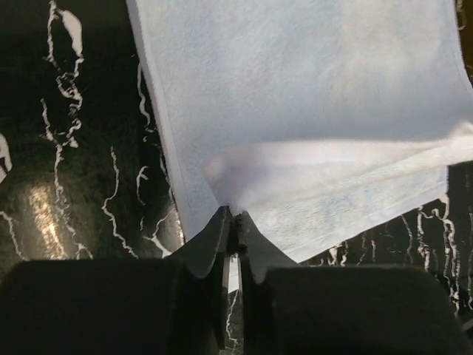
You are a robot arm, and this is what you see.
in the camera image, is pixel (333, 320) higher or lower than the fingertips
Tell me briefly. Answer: Pixel (333, 320) is lower in the camera image.
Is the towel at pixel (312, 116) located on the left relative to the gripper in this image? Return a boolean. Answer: False
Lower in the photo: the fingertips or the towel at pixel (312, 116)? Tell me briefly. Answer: In the photo, the fingertips appear lower than the towel at pixel (312, 116).
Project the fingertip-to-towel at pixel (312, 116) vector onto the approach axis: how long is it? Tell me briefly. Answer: The towel at pixel (312, 116) is 125 mm ahead.
